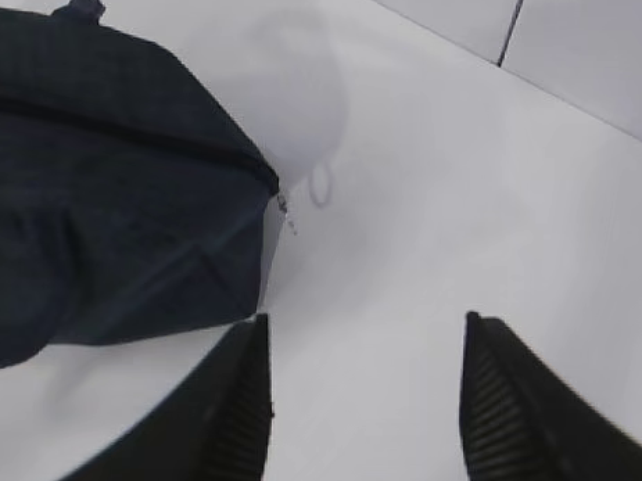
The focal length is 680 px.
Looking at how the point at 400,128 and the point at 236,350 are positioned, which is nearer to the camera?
the point at 236,350

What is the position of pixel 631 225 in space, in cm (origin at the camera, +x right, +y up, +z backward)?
(20.8, 1.0, -44.5)

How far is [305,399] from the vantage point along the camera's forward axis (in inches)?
16.86

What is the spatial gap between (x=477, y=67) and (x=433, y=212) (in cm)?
12.1

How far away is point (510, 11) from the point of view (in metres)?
0.43

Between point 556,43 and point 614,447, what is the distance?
0.40 metres

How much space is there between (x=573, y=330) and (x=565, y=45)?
18.3cm

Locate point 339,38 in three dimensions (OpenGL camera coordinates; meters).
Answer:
(0.014, 0.154, -0.514)

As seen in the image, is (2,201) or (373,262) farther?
(373,262)

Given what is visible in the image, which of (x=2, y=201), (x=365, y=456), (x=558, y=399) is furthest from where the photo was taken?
(x=365, y=456)

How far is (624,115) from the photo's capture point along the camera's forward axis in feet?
1.48

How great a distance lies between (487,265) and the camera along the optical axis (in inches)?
17.53

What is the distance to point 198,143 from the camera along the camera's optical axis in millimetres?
324

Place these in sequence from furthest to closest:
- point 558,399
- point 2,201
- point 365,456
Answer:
point 365,456
point 2,201
point 558,399

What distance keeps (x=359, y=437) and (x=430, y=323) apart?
8.3 cm

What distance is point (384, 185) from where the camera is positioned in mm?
472

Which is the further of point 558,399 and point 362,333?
point 362,333

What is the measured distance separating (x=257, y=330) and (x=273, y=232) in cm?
35.4

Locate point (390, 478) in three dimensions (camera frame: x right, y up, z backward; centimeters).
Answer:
(4.2, -14.2, -40.8)

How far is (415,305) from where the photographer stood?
0.44 m

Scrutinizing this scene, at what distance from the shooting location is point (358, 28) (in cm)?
51.6

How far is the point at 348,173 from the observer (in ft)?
1.56
